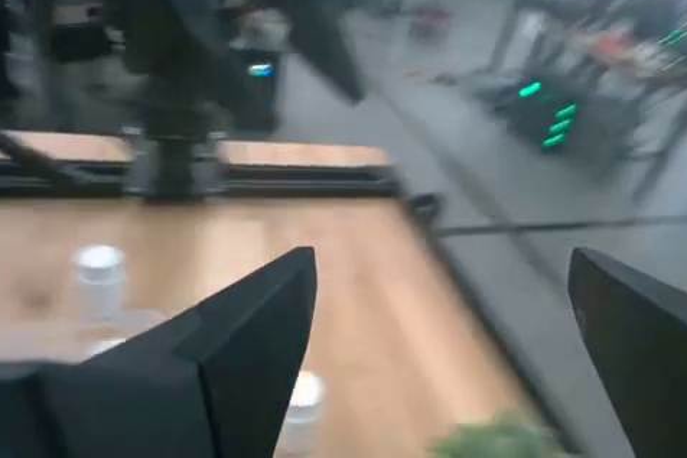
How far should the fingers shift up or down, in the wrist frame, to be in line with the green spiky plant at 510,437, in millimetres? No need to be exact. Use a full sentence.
The TCP, moving up or down in the tool frame to center on the green spiky plant at 510,437, needs to go 228 millimeters down.
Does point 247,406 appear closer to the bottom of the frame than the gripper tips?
Yep.
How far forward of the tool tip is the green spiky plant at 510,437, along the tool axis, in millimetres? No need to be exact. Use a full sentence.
Projected onto the approach axis, the distance from the fingertips to the green spiky plant at 510,437 comes to 157 millimeters.
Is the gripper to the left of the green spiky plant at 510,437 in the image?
yep
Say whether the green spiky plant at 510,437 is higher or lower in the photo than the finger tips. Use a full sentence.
The green spiky plant at 510,437 is lower in the photo.
